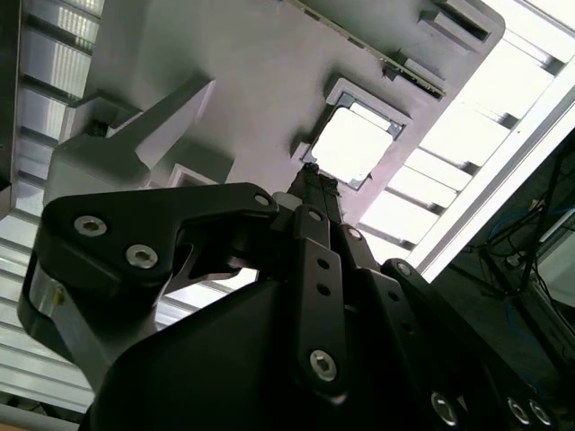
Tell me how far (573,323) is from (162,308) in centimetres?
160.3

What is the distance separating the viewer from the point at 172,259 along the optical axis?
0.08 meters

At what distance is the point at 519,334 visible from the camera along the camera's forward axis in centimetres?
155.5

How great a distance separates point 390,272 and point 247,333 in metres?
0.06

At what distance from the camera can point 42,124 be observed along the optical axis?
25.9 cm

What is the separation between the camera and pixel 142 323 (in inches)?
2.78

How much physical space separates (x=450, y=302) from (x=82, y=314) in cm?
160.0

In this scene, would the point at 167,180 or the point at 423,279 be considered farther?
the point at 167,180

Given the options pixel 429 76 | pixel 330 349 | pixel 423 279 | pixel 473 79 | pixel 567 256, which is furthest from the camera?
pixel 567 256

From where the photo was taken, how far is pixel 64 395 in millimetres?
443

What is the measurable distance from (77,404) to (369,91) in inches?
20.06

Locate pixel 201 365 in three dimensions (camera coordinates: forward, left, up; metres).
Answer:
(0.060, 0.014, -0.026)

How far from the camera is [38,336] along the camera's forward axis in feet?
0.26

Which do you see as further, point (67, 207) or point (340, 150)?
point (340, 150)

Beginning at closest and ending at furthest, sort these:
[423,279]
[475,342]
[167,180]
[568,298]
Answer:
[475,342] → [423,279] → [167,180] → [568,298]

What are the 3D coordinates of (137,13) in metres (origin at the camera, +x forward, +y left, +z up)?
(0.213, 0.090, 0.122)

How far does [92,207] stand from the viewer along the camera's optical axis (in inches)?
3.05

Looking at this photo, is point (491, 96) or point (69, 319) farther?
point (491, 96)

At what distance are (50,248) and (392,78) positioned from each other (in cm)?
19.5

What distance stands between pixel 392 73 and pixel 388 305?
0.549 feet

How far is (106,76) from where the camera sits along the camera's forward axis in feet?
0.77

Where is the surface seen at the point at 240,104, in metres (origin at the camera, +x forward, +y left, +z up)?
(0.239, 0.031, 0.073)

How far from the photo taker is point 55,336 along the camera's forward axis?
79 millimetres
